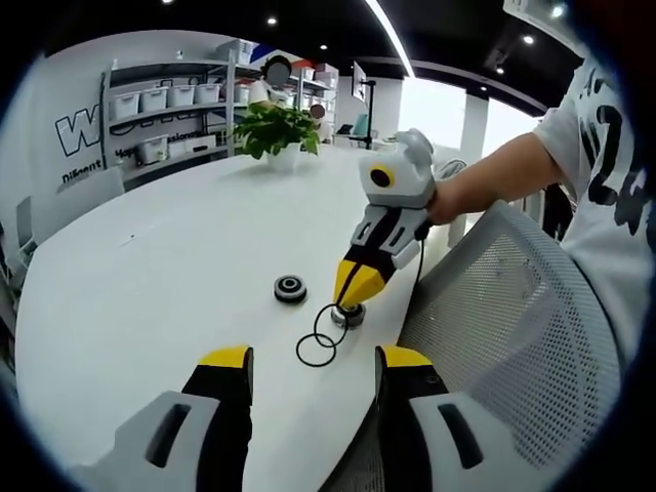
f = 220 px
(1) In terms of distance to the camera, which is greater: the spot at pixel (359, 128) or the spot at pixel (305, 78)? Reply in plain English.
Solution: That's the spot at pixel (305, 78).
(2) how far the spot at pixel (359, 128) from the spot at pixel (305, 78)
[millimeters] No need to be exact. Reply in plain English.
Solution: Roughly 2189 millimeters.
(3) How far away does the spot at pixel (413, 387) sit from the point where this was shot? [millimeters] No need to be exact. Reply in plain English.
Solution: Roughly 68 millimeters from the viewpoint.
